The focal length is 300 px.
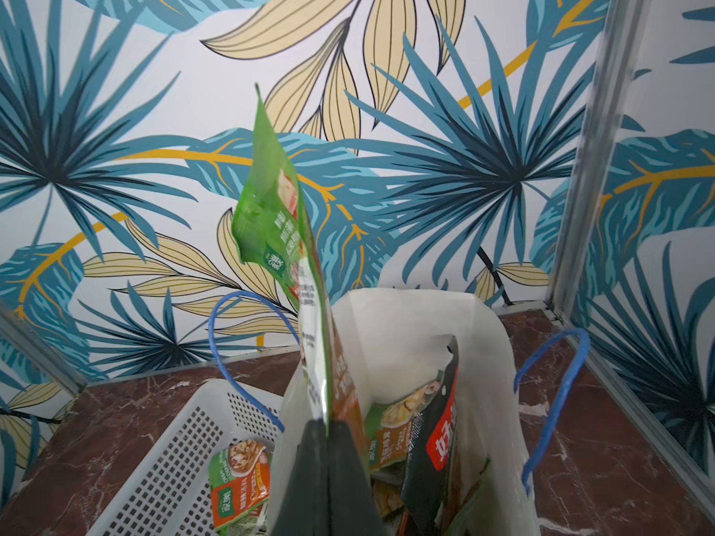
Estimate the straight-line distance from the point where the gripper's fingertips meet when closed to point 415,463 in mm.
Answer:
224

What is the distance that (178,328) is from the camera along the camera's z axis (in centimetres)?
67.5

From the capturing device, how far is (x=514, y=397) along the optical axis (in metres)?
0.27

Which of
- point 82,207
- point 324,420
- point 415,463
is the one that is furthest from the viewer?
point 82,207

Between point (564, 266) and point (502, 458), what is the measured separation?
0.46m

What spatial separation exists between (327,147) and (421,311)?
298 millimetres

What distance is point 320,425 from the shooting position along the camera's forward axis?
8.9 cm

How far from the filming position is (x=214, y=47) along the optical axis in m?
0.41

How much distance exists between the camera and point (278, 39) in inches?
16.58

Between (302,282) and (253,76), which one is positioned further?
(253,76)

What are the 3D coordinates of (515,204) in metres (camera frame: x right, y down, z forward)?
(0.292, -0.112, 0.599)

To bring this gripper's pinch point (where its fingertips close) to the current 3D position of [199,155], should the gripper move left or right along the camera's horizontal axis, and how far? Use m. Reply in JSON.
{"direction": "left", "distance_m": 0.262}

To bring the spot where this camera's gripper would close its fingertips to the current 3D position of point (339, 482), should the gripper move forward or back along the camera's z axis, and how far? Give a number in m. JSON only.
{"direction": "back", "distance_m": 0.027}

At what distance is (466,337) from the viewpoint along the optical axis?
15.83 inches

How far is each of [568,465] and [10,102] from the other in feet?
3.22

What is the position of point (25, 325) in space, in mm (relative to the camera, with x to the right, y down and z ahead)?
(-772, 126, 626)

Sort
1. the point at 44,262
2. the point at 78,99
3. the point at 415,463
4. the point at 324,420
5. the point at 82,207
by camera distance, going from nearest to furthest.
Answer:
the point at 324,420
the point at 415,463
the point at 78,99
the point at 82,207
the point at 44,262

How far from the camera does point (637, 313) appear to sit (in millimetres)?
540

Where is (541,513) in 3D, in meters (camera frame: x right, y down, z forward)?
(0.240, 0.304, 0.430)

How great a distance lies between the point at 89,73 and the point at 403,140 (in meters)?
0.49

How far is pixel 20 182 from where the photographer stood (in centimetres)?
47.1

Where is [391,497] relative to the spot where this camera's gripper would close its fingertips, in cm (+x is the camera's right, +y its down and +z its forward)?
(5.0, 22.3, 29.7)

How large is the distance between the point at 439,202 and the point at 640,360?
0.41 m

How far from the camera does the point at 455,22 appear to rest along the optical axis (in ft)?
1.43

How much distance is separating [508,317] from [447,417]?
44.9 cm

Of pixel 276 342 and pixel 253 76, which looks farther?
pixel 276 342

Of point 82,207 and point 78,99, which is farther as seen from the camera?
point 82,207
